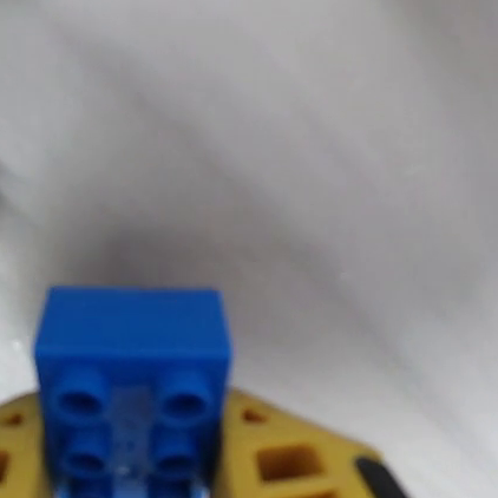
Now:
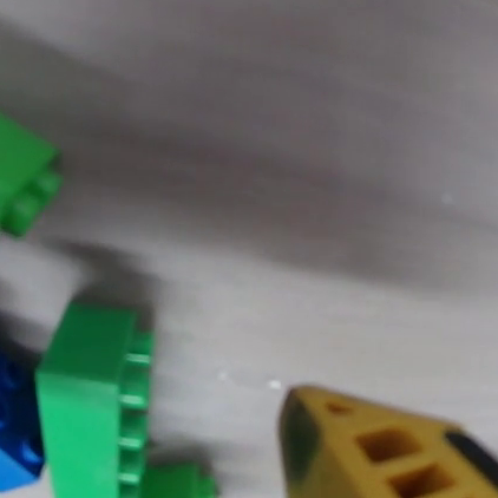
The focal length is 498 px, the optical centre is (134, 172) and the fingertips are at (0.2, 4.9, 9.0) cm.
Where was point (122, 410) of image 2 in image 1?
out of view
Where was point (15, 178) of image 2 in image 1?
out of view
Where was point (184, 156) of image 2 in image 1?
[95, 73]
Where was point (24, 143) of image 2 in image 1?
out of view
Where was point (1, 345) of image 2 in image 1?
out of view
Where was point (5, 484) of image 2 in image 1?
out of view
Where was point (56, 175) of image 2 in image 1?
out of view
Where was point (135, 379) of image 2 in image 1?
out of view
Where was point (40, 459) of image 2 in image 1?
out of view
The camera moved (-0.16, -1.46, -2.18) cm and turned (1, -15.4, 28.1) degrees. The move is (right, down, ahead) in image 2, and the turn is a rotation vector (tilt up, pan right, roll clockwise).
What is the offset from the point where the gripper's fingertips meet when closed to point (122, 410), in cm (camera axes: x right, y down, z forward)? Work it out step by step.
Same point in image 1: out of view, so can't triangulate
Depth ≈ 11.5 cm
Right of the camera ≈ -0.3 cm
Down from the camera ≈ 6.0 cm
Offset = (right, down, depth) - fingertips = (-0.3, 6.0, 11.5) - (0.2, 4.9, 9.0) = (-0.5, 1.1, 2.5) cm
Would closing now pinch that exact spot? no
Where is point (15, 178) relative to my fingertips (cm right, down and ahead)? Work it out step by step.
Same point in image 1: out of view, so can't triangulate
Depth ≈ 9.6 cm
Right of the camera = (x - centre x) × depth / focal length = (15 - 134) × 9.6 / 498 = -2.3 cm
Down from the camera = (y - centre y) × depth / focal length = (178 - 172) × 9.6 / 498 = 0.1 cm
Offset = (right, down, depth) - fingertips = (-2.3, 0.1, 9.6) - (0.2, 4.9, 9.0) = (-2.5, -4.8, 0.6) cm
Would closing now pinch that exact spot? no
